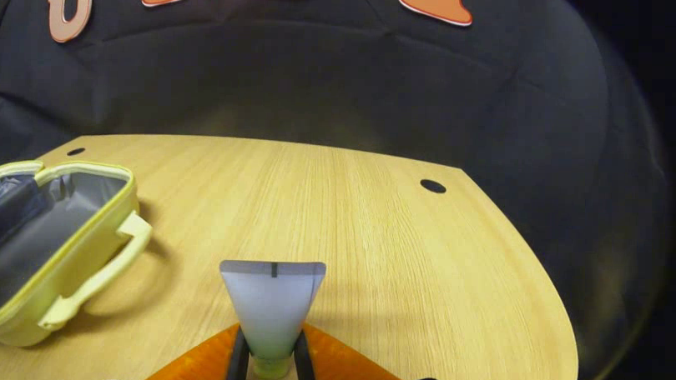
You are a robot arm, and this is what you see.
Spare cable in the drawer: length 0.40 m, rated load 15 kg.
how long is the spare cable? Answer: 0.40 m
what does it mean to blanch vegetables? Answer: Boil briefly, then chill in ice water.
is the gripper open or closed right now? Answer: It looks closed around a pale flared object.
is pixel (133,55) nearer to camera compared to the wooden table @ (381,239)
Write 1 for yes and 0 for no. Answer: 0
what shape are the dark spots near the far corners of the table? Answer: They look round, like small ovals from this angle.
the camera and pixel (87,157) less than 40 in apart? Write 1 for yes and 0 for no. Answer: 1
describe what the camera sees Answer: A light wood-grain table with an open yellow bag on the left, a pale flared object at the gripper in front, and a black cloth backdrop behind.
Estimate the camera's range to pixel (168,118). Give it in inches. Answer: 19.9 in
